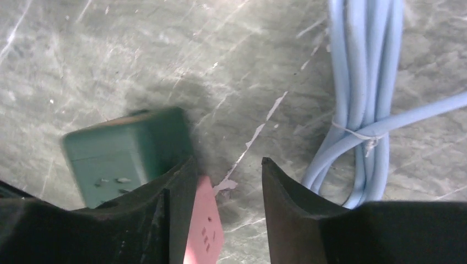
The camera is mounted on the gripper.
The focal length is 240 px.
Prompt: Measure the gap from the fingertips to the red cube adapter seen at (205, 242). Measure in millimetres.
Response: About 62 mm from the red cube adapter seen at (205, 242).

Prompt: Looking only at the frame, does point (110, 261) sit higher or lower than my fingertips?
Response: In the frame, point (110, 261) appears lower than the fingertips.

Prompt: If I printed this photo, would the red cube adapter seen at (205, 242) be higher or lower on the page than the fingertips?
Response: In the photo, the red cube adapter seen at (205, 242) appears lower than the fingertips.

